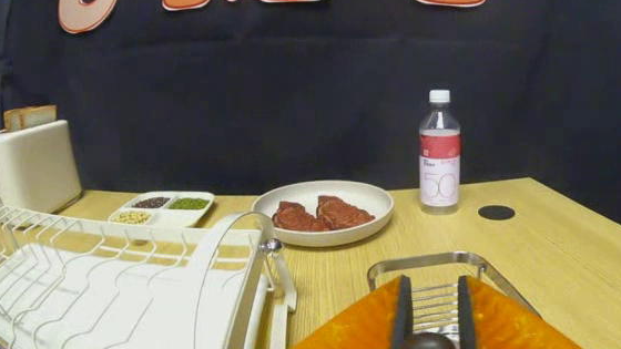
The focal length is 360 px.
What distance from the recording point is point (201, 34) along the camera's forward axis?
2.090 feet

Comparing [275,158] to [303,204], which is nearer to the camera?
[303,204]

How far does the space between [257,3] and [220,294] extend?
55.8cm

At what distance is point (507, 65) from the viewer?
587mm

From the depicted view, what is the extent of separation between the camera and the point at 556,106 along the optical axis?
1.948ft

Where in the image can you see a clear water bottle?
(438,154)

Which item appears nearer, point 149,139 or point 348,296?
point 348,296

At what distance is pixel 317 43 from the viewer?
2.032 ft

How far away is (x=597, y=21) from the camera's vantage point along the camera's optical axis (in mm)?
503

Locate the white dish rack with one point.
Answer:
[100, 295]

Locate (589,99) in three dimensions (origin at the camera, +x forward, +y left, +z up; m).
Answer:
(0.562, -0.557, 0.169)

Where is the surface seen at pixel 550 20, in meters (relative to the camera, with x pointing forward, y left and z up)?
(0.540, -0.458, 0.353)

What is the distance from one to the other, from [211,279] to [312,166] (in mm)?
384

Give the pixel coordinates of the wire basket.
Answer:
[438,266]

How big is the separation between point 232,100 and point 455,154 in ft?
1.386

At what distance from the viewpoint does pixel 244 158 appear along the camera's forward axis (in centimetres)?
70.0

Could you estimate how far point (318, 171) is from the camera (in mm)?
690

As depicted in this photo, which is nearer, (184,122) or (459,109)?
(459,109)

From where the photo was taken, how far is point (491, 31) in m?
0.570

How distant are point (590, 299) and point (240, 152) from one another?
0.621 metres

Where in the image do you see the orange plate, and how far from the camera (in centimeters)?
[348, 346], 10.4 centimeters
